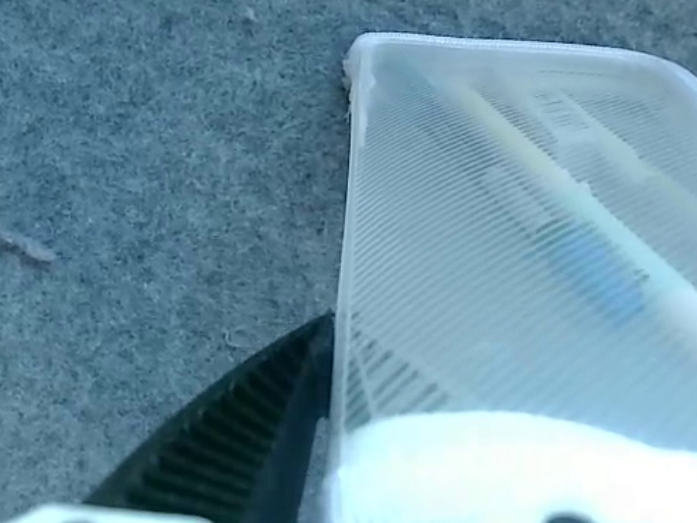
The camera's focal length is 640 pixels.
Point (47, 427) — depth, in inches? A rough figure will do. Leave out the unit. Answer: 10
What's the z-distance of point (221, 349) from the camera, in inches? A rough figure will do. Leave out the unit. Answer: 10
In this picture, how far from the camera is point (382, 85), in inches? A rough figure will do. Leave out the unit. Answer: 9
